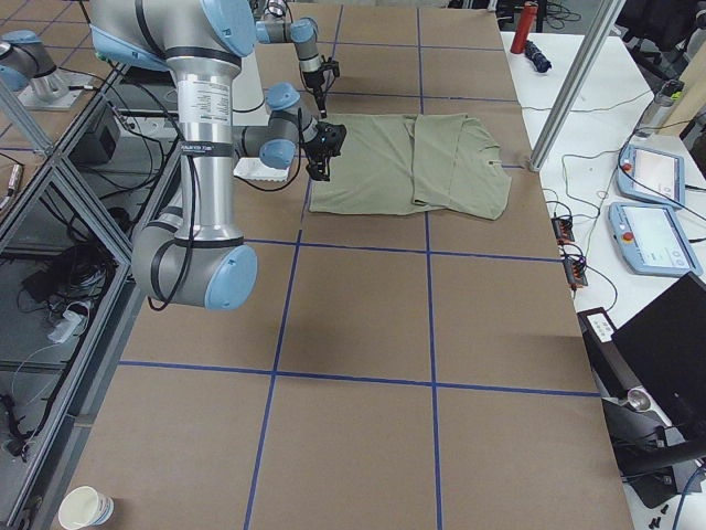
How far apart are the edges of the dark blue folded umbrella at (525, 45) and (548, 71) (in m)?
0.21
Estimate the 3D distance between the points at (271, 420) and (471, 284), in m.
0.65
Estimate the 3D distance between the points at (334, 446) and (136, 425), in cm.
46.6
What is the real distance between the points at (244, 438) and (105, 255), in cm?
146.0
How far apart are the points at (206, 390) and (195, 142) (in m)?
0.62
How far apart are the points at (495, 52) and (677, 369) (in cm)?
158.5
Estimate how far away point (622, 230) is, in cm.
138.0
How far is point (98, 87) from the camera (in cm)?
175.6
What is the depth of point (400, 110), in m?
1.64
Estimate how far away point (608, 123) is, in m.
1.77
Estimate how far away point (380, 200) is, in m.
1.35
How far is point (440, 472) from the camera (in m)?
0.89
